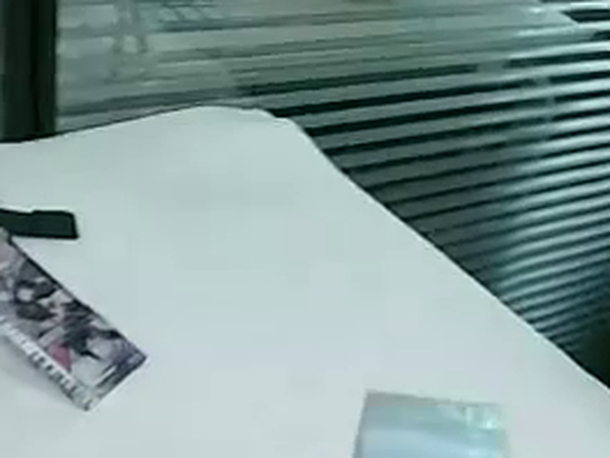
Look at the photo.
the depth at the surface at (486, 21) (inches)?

36in.

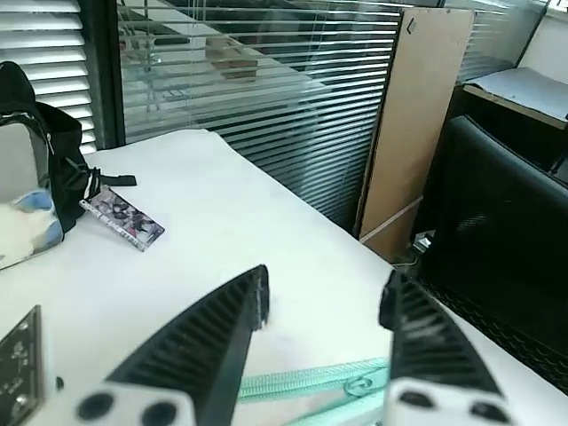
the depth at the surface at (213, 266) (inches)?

20in.

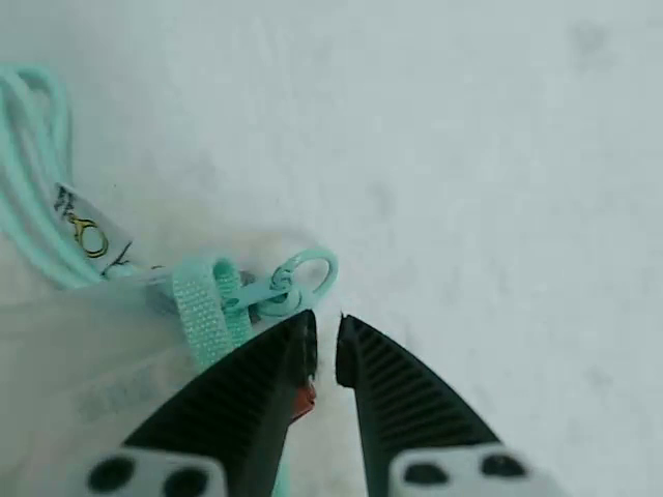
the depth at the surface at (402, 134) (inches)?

6in.

